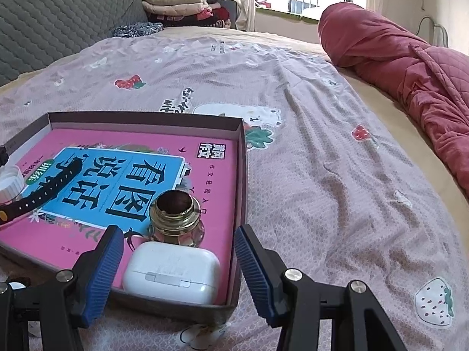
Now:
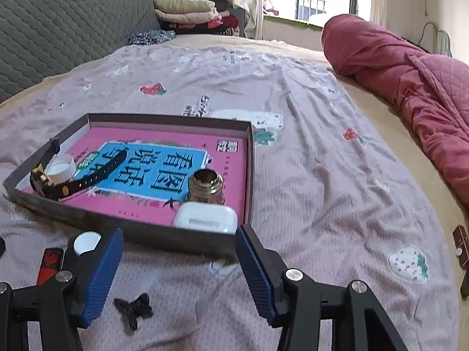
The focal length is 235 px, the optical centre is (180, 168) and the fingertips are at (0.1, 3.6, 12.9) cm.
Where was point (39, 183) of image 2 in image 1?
out of view
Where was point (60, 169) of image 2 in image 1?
[4, 186]
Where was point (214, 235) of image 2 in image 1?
[178, 305]
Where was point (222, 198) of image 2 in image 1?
[200, 230]
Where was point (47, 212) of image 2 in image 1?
out of view
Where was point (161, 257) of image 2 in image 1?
[112, 318]
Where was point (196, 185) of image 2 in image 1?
[161, 217]
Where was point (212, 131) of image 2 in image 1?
[194, 131]
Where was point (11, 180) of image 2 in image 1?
out of view
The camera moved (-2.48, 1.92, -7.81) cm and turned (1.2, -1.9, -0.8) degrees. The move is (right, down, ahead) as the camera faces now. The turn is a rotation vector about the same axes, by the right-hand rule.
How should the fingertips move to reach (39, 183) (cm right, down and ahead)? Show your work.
Same point in image 1: out of view, so can't triangulate
Depth by eye ≈ 23.5 cm
Right of the camera ≈ -16.4 cm
Down from the camera ≈ 1.7 cm
Offset = (right, down, depth) - fingertips = (-16.4, 1.7, 23.5) - (0.1, 3.6, 12.9) = (-16.5, -1.9, 10.6) cm
If I closed now, would that point be between the fingertips? no
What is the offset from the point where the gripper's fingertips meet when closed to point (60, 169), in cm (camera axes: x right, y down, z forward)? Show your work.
Same point in image 1: (4, 186)
Lens distortion: too large to triangulate
Depth by eye ≈ 28.9 cm
Right of the camera ≈ -16.3 cm
Down from the camera ≈ 0.1 cm
Offset = (right, down, depth) - fingertips = (-16.3, 0.1, 28.9) - (0.1, 3.6, 12.9) = (-16.4, -3.5, 16.0) cm
If I closed now, would that point be between the fingertips? no
